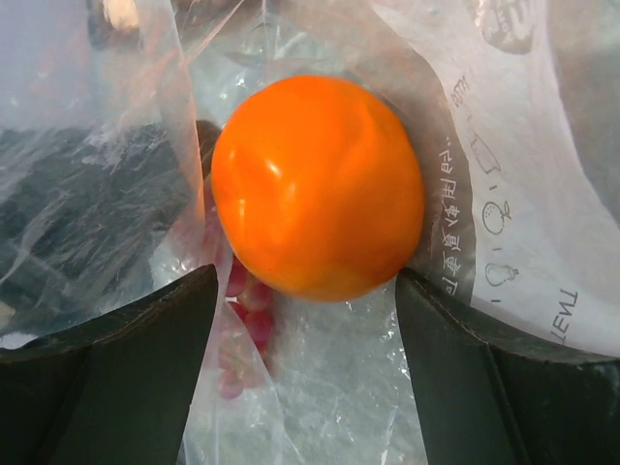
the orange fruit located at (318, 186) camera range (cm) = 11.4
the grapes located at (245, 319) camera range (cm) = 22.1
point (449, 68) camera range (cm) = 12.6
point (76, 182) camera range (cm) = 13.2
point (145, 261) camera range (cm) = 14.6
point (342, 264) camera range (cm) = 12.1
